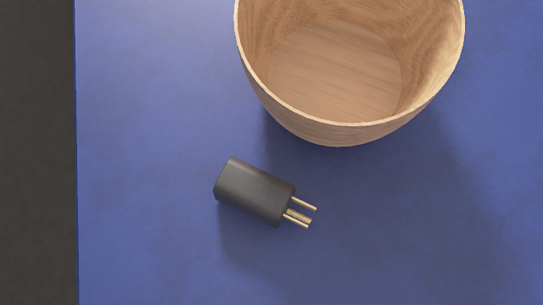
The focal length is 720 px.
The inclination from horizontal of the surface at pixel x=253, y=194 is 3 degrees.
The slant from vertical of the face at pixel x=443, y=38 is 8 degrees.
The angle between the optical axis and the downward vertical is 17 degrees.
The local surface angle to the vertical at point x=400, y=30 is 16 degrees.
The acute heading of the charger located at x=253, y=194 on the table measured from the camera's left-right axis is 26 degrees.
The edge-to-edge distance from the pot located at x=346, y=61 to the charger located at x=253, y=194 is 3.0 centimetres.
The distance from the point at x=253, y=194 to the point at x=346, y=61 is 12.9 centimetres.
